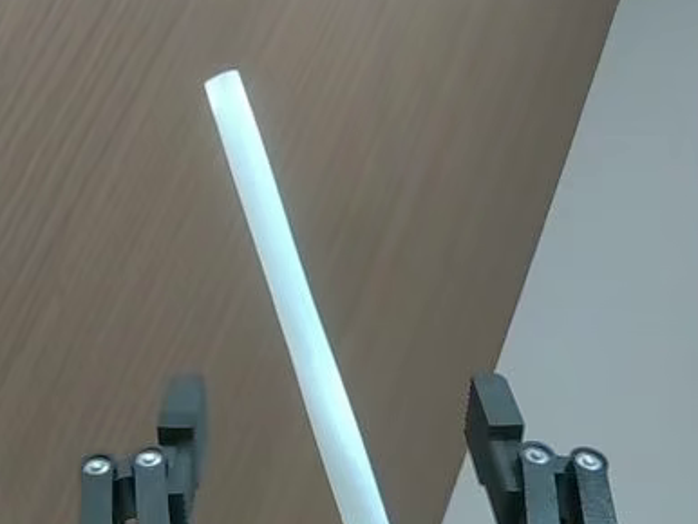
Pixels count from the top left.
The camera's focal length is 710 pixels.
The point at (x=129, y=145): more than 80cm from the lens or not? No
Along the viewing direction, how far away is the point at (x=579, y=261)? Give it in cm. I'd estimate 78.7cm.
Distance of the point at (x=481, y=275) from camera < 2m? Yes
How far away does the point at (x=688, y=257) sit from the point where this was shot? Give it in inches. Its depth is about 29.0in.
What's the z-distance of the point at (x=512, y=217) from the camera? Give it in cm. It's 74.5cm away.
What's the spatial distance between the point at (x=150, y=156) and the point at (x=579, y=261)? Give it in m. About 0.565m apart.
